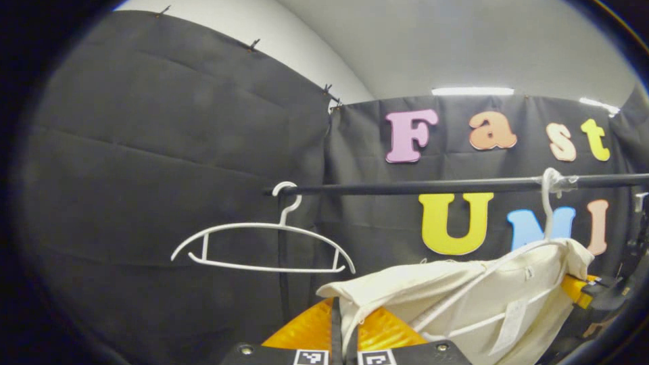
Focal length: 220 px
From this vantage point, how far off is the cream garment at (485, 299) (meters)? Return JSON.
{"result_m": 0.138}
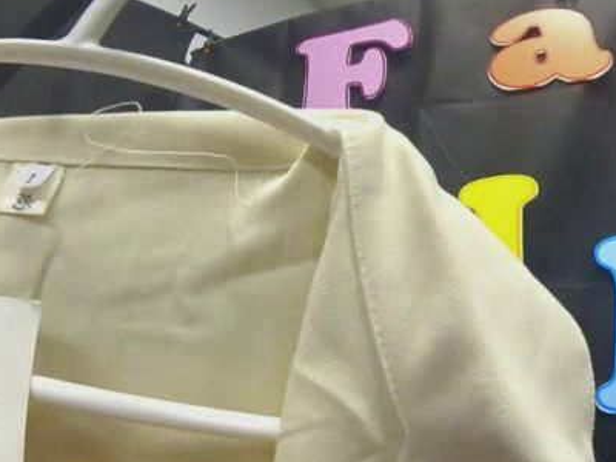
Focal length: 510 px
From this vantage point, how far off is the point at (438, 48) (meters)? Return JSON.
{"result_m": 0.876}
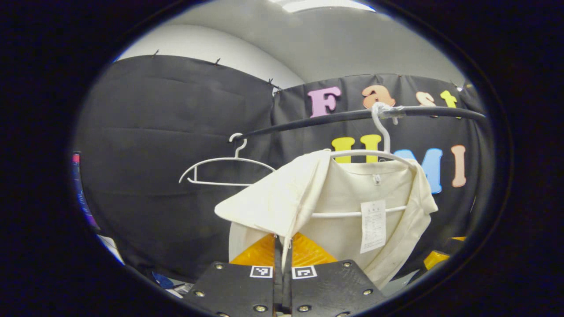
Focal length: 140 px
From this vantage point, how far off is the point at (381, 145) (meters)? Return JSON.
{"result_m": 0.721}
